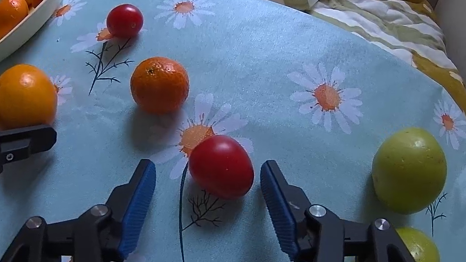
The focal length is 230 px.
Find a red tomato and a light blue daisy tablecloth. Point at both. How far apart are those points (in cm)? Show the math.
Red tomato: pixel (220, 165), depth: about 10.9 cm
Light blue daisy tablecloth: pixel (280, 61), depth: about 16.9 cm
Gap across the image: about 8.1 cm
Depth gap = 16.9 - 10.9 = 6.0 cm
Distance = sqrt(gap across the image^2 + depth gap^2) = sqrt(8.1^2 + 6.0^2) = 10.1 cm
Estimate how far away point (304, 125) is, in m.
0.142
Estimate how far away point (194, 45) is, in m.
0.179
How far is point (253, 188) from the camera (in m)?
0.124
